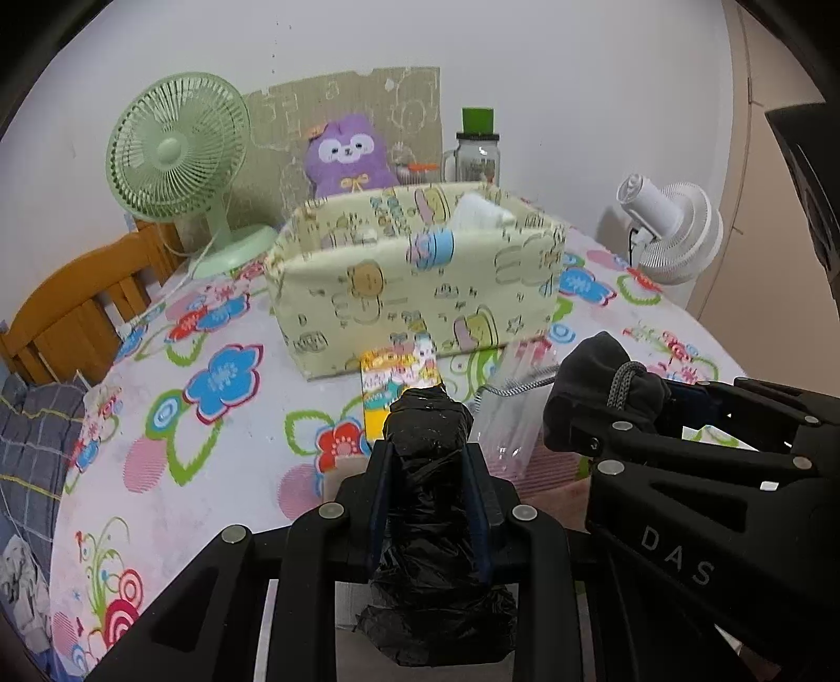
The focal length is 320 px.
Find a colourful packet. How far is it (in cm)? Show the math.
Pixel: (399, 373)
Endpoints: (362, 395), (440, 376)
Size in pixels = √((440 - 362)² + (395 - 376)²) = 80 px
True size ≈ 4.8 cm
Depth = focal length · true size / size in pixels = 320 · 4.8 / 80 = 19.2 cm
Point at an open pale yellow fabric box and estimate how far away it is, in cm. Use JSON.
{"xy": [420, 278], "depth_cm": 18.4}
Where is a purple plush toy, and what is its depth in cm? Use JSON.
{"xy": [349, 155], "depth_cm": 41.4}
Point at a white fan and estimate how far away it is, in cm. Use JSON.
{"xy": [672, 226], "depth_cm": 52.0}
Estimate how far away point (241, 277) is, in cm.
38.2
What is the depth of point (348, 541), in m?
0.068
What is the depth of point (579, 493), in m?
0.151
